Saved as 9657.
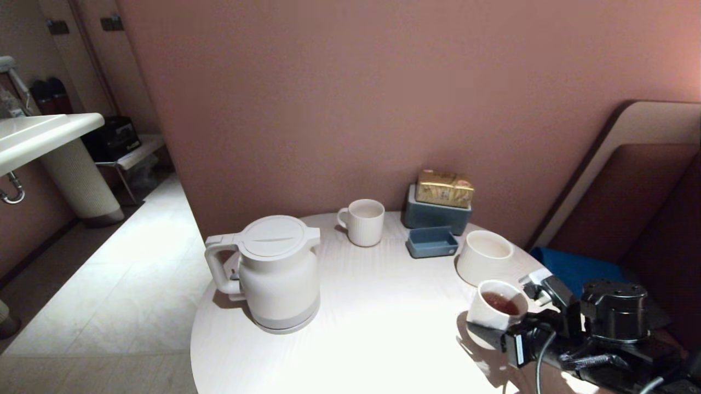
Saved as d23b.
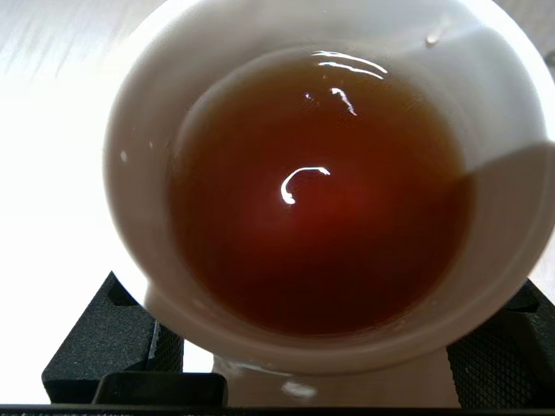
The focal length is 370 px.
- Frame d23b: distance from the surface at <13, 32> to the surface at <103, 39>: 6.2 cm.
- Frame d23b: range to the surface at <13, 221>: 19.7 cm.
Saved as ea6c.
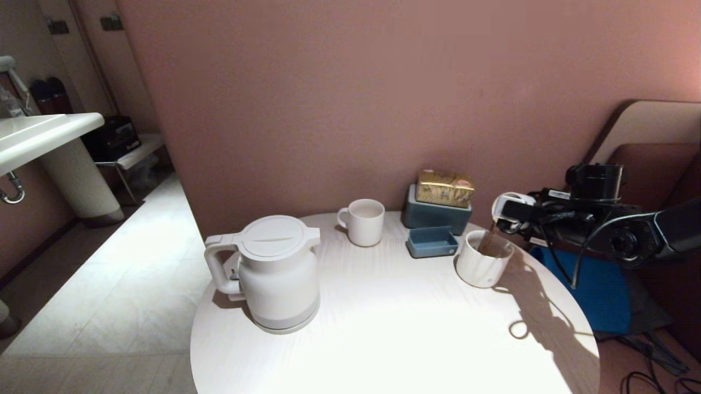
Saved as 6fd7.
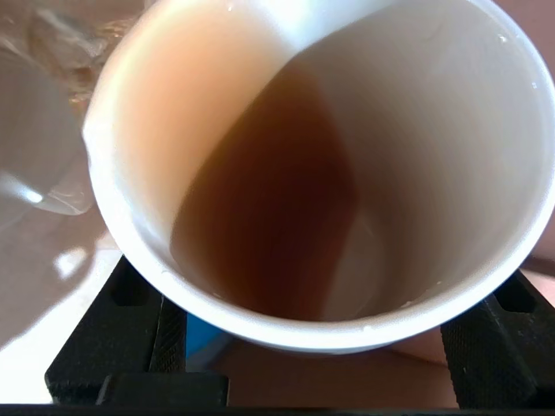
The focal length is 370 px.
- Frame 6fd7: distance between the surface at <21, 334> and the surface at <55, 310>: 1.9 cm.
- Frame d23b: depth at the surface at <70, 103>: 21.7 cm.
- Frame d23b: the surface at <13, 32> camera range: 23.9 cm.
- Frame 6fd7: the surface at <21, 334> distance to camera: 18.8 cm.
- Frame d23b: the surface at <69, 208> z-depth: 19.7 cm.
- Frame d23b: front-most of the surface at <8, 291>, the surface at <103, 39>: The surface at <8, 291>.
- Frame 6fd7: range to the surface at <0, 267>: 17.8 cm.
